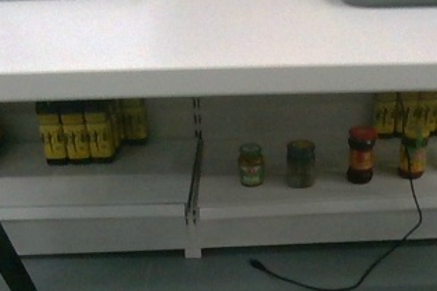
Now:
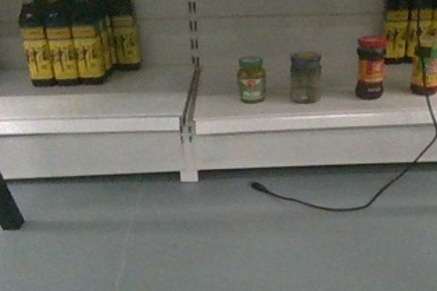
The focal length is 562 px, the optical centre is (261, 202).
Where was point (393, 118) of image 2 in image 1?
[381, 204]
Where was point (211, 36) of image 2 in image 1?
[213, 113]
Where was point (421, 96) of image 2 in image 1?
[407, 180]
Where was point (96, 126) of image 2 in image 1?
[108, 211]
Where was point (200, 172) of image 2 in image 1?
[203, 250]
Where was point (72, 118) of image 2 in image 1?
[86, 204]
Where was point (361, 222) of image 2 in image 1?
out of view
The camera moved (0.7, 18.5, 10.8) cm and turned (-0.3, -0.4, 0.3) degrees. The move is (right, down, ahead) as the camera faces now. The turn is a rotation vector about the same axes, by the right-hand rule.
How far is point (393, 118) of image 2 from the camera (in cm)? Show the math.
Same point in image 1: (381, 204)
Lens distortion: small
With the camera's turn undone = (381, 204) rotated by (0.3, 0.4, -0.3) degrees = (385, 200)
Parallax in y = 200 - 118 = 82 px
Pixels from centre = 200 - 202 = -2 px
Depth = (focal length * move down - pixels from centre * move ahead) / parallax = (562 * 18.5 - (-2) * 10.8) / 82 = (10397 - (-21.6)) / 82 = 10418.6 / 82 = 127.1 cm
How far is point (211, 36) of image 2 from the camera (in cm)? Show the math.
Same point in image 1: (213, 113)
Lens distortion: small
With the camera's turn undone = (213, 113) rotated by (0.3, 0.4, -0.3) degrees = (216, 110)
Parallax in y = 110 - 36 = 74 px
Pixels from centre = 110 - 202 = -92 px
Depth = (focal length * move down - pixels from centre * move ahead) / parallax = (562 * 18.5 - (-92) * 10.8) / 74 = (10397 - (-993.6)) / 74 = 11390.6 / 74 = 153.9 cm
